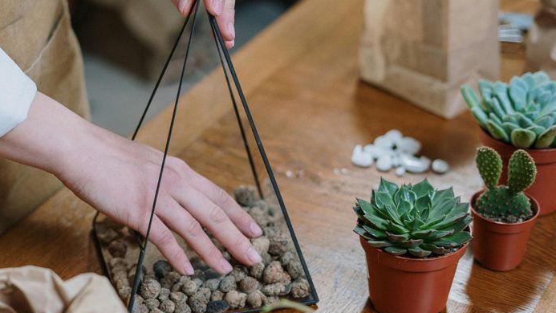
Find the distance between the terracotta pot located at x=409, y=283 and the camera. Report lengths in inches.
31.8 in
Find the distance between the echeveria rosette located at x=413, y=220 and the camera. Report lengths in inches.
31.1 in
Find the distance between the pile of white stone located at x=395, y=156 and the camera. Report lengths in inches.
39.2 in
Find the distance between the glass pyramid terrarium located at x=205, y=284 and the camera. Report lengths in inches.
33.6 in
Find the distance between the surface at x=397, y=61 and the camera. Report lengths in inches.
43.0 in
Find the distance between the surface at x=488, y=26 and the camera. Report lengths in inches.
41.4 in
